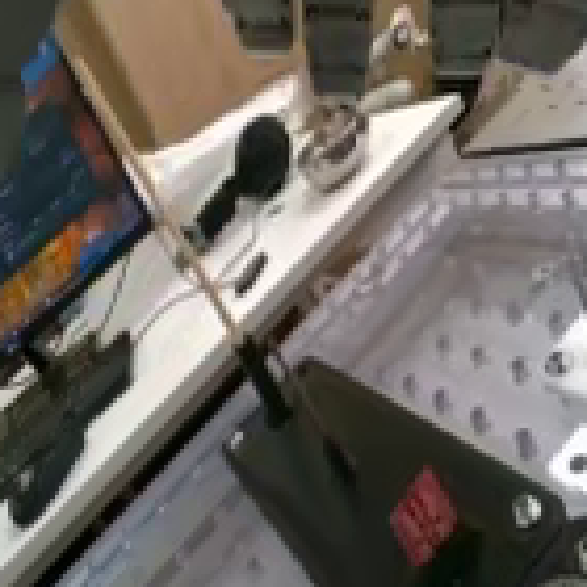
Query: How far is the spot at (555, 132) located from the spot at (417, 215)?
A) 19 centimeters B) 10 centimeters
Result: B) 10 centimeters
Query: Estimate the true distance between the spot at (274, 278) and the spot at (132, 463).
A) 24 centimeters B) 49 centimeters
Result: A) 24 centimeters
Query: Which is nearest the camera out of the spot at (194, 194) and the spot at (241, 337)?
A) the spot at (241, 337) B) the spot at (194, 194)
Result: A) the spot at (241, 337)
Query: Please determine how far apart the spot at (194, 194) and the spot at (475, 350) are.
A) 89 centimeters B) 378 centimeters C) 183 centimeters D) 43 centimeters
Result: A) 89 centimeters
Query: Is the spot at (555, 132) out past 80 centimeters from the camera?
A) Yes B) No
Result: B) No
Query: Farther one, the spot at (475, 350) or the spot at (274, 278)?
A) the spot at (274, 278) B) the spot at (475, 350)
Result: A) the spot at (274, 278)
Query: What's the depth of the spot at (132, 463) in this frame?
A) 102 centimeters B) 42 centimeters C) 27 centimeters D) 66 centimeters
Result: D) 66 centimeters
